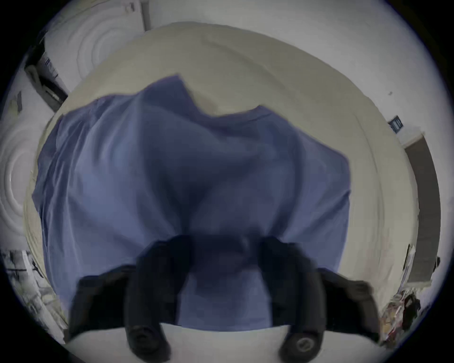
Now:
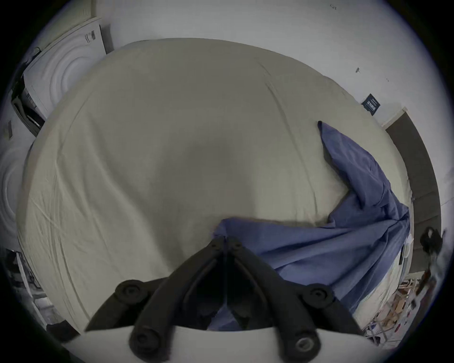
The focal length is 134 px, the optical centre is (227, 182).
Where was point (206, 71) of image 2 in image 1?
[309, 93]
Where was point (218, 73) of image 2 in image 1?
[317, 99]
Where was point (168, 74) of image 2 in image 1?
[278, 84]
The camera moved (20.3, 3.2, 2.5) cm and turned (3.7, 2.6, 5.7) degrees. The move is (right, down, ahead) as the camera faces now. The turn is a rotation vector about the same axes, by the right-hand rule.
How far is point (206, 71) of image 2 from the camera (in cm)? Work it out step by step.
Same point in image 1: (309, 93)
Lens distortion: too large to triangulate
Depth by eye ~ 22.5 cm
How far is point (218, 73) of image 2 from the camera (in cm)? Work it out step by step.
Same point in image 1: (317, 99)
Lens distortion: too large to triangulate
Depth by eye ~ 22.8 cm
